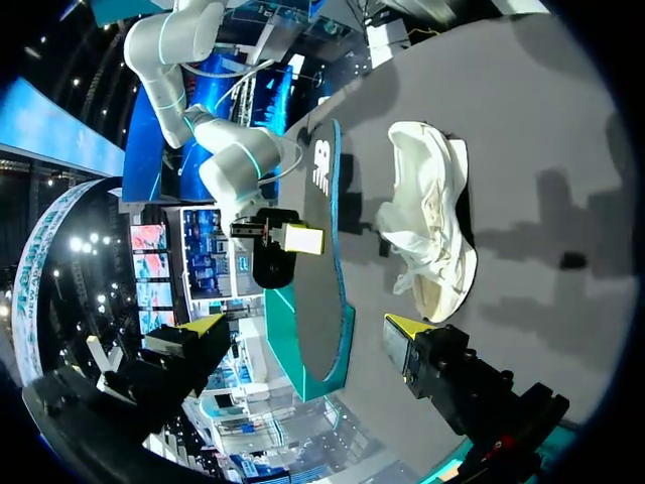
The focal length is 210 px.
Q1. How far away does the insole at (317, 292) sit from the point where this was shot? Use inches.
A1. 7.6 inches

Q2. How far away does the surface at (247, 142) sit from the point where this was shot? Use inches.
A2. 14.5 inches

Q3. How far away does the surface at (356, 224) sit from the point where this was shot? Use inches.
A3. 19.8 inches

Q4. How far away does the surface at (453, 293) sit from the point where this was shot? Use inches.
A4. 9.3 inches

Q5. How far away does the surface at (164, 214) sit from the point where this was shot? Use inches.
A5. 203.1 inches

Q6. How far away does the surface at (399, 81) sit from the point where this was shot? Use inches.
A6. 12.7 inches

